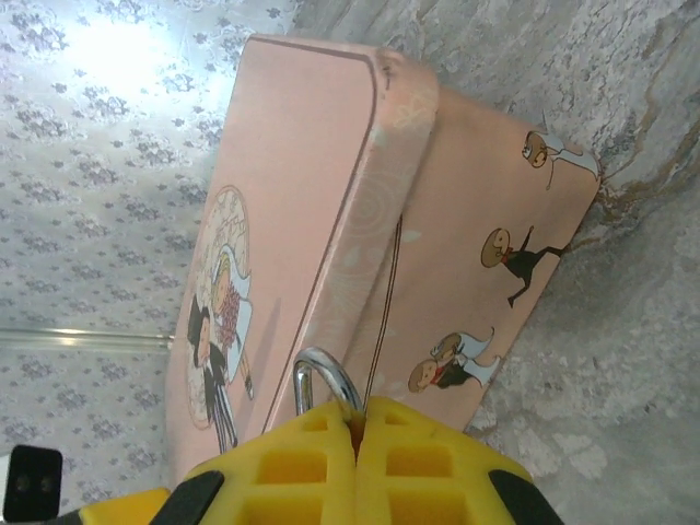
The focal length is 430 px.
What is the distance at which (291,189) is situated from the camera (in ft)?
0.430

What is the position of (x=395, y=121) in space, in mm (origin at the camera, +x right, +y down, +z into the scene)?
(10, -31, 94)

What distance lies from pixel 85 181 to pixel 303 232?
0.572m

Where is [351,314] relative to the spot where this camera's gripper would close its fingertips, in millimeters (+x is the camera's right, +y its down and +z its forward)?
(-1, -22, 20)

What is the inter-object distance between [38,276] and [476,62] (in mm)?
774

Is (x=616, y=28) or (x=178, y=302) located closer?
(x=616, y=28)

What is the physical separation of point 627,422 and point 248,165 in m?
0.159

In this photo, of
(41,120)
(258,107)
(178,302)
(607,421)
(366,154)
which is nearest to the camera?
(366,154)

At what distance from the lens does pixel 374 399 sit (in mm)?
90

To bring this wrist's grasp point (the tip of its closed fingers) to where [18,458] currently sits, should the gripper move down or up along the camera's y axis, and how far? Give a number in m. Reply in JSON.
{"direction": "down", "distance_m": 0.074}

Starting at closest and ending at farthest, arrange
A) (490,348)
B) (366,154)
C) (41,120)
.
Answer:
(366,154) → (490,348) → (41,120)

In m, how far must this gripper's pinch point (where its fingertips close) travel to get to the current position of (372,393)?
0.042

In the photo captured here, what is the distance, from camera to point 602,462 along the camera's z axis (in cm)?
12.4

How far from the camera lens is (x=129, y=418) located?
0.797 m

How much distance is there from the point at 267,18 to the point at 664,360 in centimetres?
46.2

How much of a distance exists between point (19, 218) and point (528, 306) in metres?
0.700

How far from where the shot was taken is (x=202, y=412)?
0.645ft

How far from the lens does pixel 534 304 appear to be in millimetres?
148

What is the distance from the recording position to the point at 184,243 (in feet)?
2.288

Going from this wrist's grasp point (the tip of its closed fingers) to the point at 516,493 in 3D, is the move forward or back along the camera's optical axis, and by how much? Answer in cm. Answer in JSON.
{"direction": "back", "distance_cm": 3.7}

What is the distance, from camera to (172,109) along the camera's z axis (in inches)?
19.91

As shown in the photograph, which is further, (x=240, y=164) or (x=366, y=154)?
(x=240, y=164)

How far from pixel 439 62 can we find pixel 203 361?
190mm

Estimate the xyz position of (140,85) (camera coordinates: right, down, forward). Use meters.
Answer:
(-0.238, -0.198, 0.476)

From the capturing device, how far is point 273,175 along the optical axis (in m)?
0.147

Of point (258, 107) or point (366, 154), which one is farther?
point (258, 107)

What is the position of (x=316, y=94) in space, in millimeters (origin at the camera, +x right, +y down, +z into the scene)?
(-10, -49, 124)
